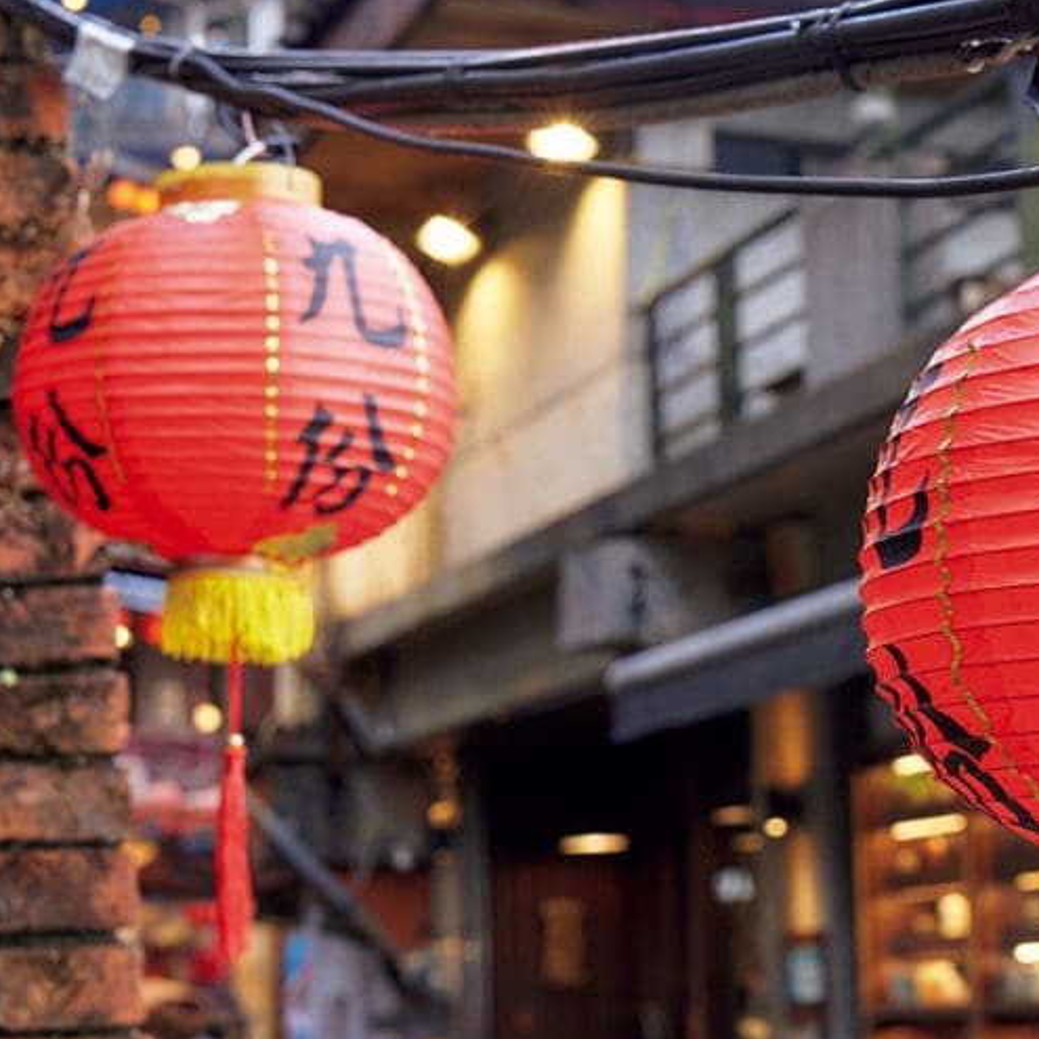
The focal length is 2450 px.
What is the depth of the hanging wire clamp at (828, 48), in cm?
389.6
